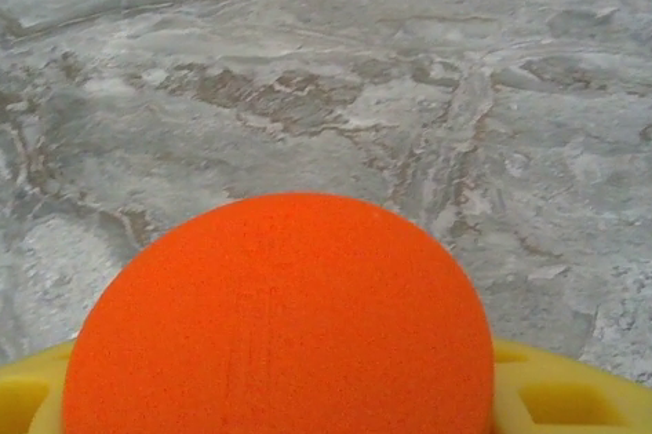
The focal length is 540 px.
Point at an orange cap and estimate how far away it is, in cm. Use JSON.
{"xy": [294, 339], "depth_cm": 6.2}
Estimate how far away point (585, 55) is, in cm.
27.1
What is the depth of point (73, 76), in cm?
34.9
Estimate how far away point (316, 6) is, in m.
0.338
